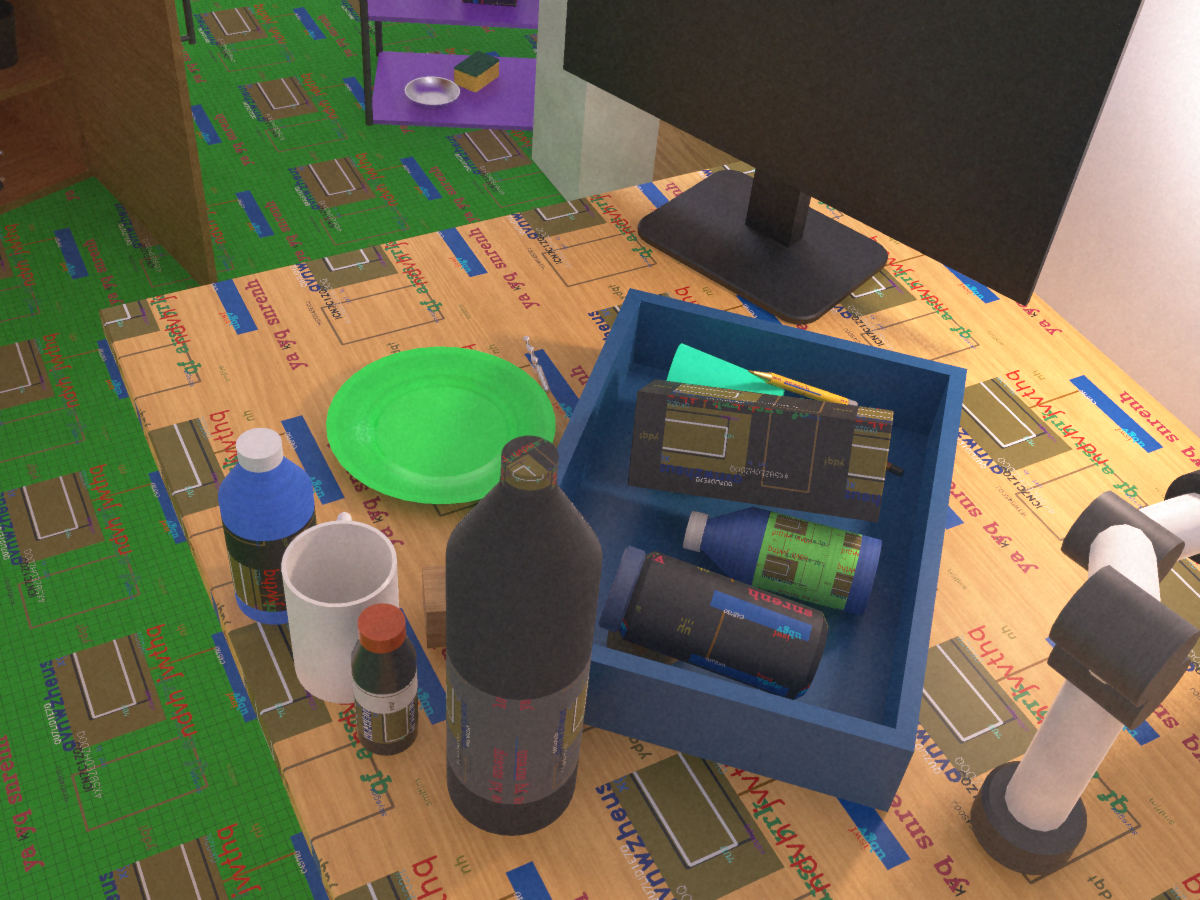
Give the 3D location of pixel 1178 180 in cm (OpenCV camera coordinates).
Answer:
(50.0, -23.3, 116.1)

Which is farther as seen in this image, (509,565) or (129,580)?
(129,580)

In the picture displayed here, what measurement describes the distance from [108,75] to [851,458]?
1.643m

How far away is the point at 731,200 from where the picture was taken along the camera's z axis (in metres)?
1.416

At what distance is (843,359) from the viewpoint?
1.159 meters

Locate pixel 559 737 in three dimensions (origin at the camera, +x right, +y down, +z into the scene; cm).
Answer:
(-2.5, 17.6, 82.1)

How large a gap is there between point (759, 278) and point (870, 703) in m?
0.495

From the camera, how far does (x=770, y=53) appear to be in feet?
4.077

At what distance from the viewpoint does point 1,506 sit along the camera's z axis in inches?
73.80

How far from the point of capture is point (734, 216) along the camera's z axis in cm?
139.5

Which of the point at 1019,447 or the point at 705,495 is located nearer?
the point at 705,495

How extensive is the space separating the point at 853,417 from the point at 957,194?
0.999 feet

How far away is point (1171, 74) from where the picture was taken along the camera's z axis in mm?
1137

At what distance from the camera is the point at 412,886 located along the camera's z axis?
0.855 metres

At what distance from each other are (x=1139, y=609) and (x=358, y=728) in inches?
19.88

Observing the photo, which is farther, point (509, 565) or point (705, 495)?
point (705, 495)

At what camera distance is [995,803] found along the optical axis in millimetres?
891
